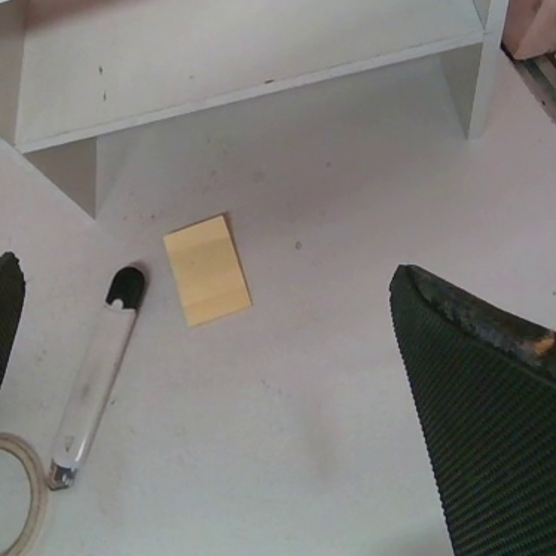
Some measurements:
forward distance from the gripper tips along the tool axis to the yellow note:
16.5 cm
